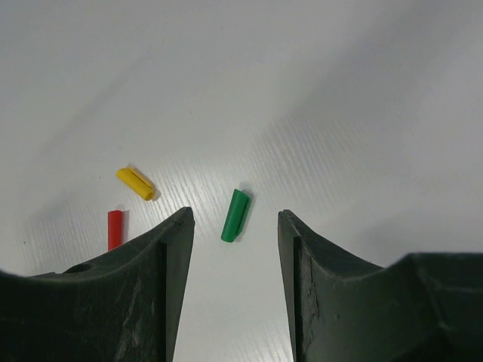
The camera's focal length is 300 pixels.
If the green-ended pen at (x=240, y=200) is towed to the left on screen, is it being pulled toward the red-ended pen at (x=115, y=216)? Answer: yes
To push the red-ended pen at (x=115, y=216) away from the green-ended pen at (x=240, y=200), which side of the red-ended pen at (x=115, y=216) does my hand go on, right or left, from the camera's view? Answer: right
If a curtain were drawn across the photo starting from the left edge, would the yellow-capped pen at (x=128, y=175) be hidden before the centre is? Answer: yes
